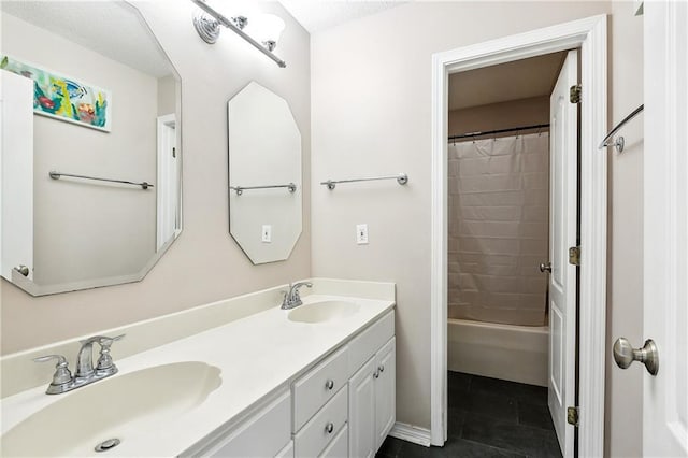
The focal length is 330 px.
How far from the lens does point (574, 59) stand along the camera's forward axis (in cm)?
155

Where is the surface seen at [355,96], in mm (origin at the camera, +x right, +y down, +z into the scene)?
(67, -790, 1942)

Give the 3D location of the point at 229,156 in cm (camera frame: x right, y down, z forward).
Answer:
(-52, -33, 147)

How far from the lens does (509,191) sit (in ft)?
8.67

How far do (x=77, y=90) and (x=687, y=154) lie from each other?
140cm

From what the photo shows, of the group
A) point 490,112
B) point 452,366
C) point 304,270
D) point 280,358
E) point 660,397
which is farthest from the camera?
point 490,112

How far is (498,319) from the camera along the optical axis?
2.65 meters

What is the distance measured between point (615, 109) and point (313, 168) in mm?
1507

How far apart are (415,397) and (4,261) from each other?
1.79m

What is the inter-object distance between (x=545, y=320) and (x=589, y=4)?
212 cm

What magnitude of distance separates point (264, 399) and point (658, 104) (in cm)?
103

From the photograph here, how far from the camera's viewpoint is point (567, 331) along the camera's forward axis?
1578mm

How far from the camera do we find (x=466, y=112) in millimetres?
3215

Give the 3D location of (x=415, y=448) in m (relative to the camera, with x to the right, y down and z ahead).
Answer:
(0.38, 1.17, 1.73)

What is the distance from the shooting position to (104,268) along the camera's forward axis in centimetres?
102

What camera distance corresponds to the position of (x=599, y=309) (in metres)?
1.40

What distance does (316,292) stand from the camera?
2029 mm

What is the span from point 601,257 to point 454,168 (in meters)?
1.57

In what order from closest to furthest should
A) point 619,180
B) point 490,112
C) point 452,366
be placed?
point 619,180, point 452,366, point 490,112

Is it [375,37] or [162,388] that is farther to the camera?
[375,37]

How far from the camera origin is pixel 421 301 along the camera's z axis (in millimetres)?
1776

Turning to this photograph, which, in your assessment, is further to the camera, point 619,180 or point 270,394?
point 619,180

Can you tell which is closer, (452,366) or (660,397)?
(660,397)
